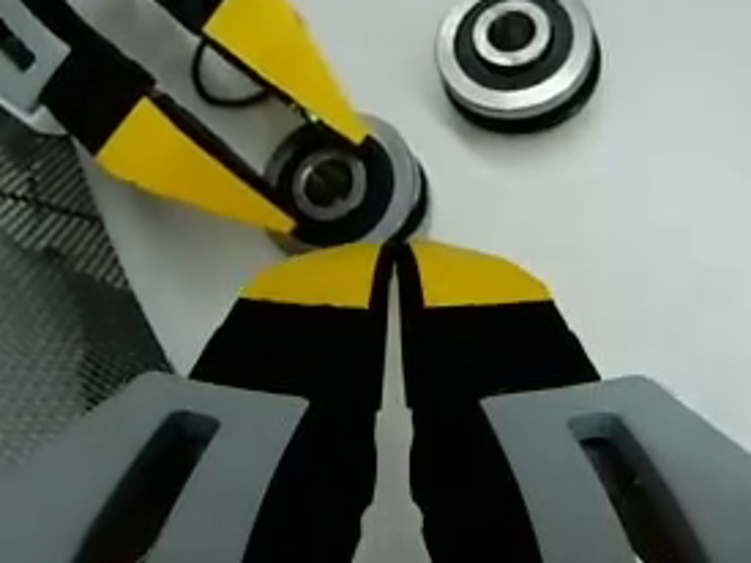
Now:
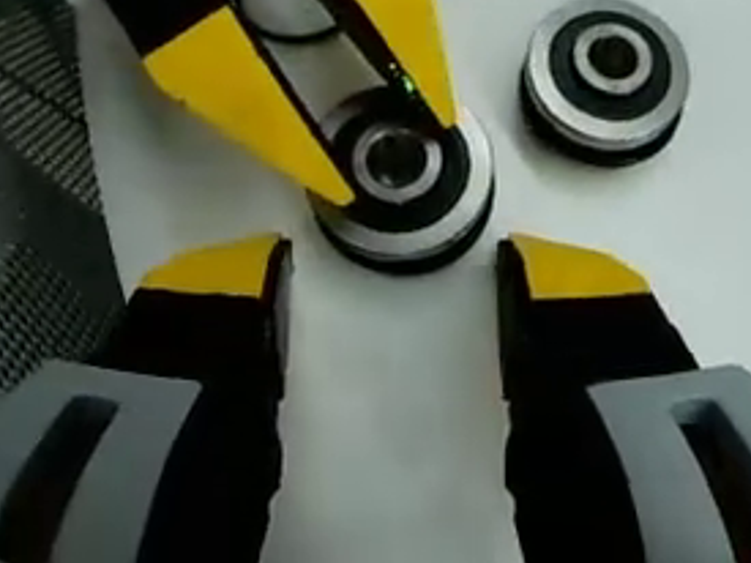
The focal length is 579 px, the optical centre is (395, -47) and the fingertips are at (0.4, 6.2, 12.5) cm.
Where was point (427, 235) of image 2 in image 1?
[370, 239]
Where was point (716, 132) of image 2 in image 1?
[638, 69]
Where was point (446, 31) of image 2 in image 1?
[334, 61]
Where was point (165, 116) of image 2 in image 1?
[145, 200]
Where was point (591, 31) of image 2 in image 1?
[487, 14]
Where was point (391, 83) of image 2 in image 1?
[306, 119]
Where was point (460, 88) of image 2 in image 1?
[369, 104]
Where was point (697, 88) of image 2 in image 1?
[614, 33]
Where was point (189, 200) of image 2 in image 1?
[194, 267]
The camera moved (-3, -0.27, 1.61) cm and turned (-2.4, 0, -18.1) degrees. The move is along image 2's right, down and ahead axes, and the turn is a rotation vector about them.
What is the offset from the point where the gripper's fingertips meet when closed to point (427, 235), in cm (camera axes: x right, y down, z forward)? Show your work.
Match in image 1: (370, 239)
Lens distortion: too large to triangulate
Depth by eye ≈ 10.9 cm
Right of the camera ≈ 0.7 cm
Down from the camera ≈ 5.8 cm
Offset = (right, down, depth) − fingertips = (0.7, 5.8, 10.9) − (0.4, 6.2, 12.5) = (0.3, -0.4, -1.6) cm
Is that point where the fingertips would close? yes
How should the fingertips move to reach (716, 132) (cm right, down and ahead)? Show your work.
Match in image 1: (638, 69)
Lens distortion: too large to triangulate
Depth by eye ≈ 13.3 cm
Right of the camera ≈ 8.6 cm
Down from the camera ≈ 4.8 cm
Offset = (right, down, depth) − fingertips = (8.6, 4.8, 13.3) − (0.4, 6.2, 12.5) = (8.2, -1.4, 0.8) cm
Is that point where the fingertips would close? no
